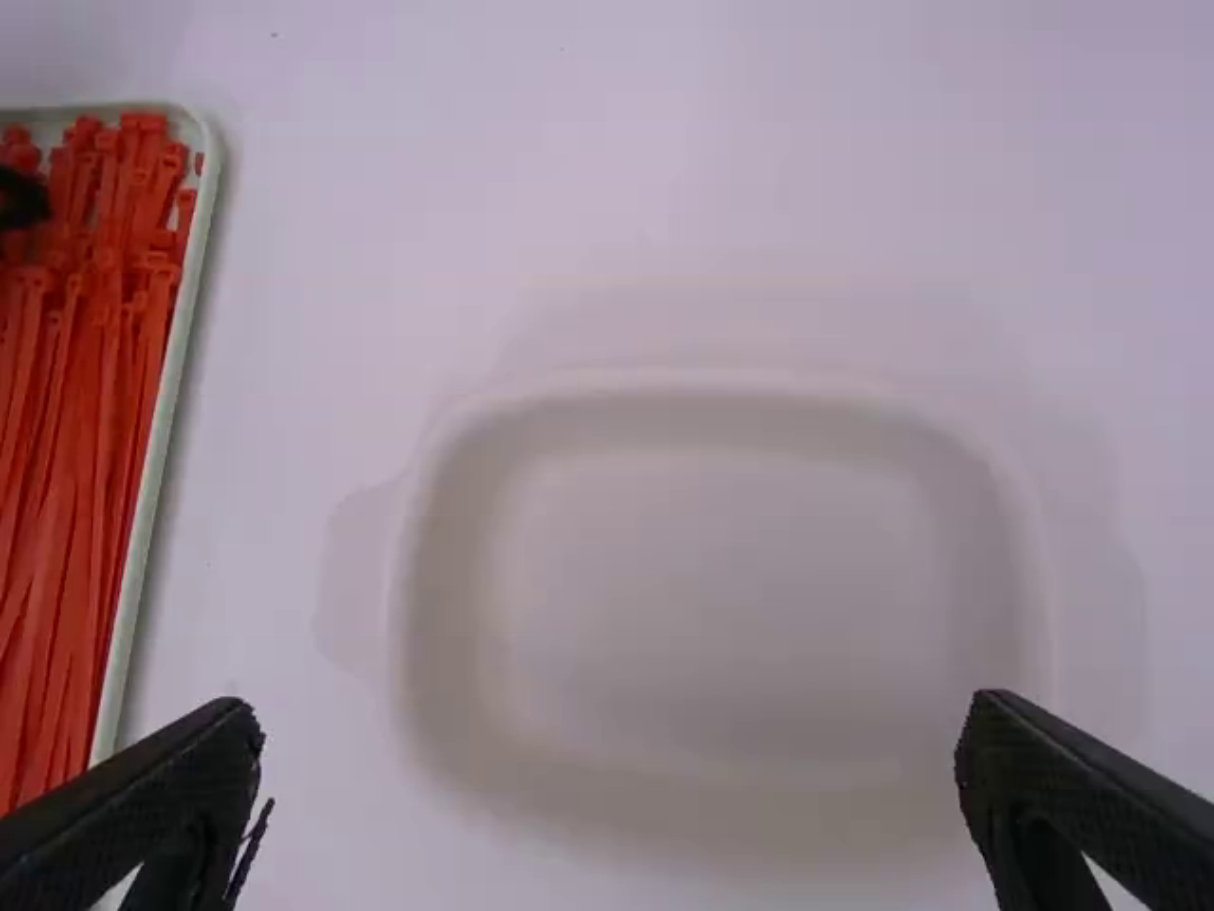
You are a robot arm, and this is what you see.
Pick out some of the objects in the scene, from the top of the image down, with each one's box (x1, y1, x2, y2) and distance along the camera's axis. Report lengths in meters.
1. white tray: [0, 101, 222, 765], 0.345 m
2. red zip tie: [95, 129, 120, 245], 0.327 m
3. red zip tie: [175, 188, 197, 264], 0.319 m
4. red zip tie: [93, 306, 125, 668], 0.294 m
5. red zip tie: [64, 359, 108, 744], 0.281 m
6. white plastic container: [396, 370, 1049, 858], 0.252 m

